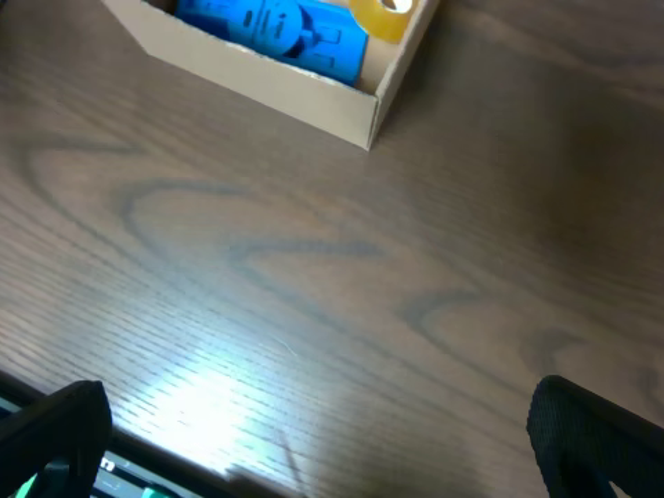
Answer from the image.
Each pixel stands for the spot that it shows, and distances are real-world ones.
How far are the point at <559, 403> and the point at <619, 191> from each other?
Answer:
~31.1 centimeters
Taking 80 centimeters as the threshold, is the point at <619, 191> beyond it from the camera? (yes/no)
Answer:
no
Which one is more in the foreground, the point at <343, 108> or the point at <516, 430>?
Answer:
The point at <343, 108>, by the look of it.
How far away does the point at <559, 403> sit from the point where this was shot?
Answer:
Looks like 8.6 centimeters.
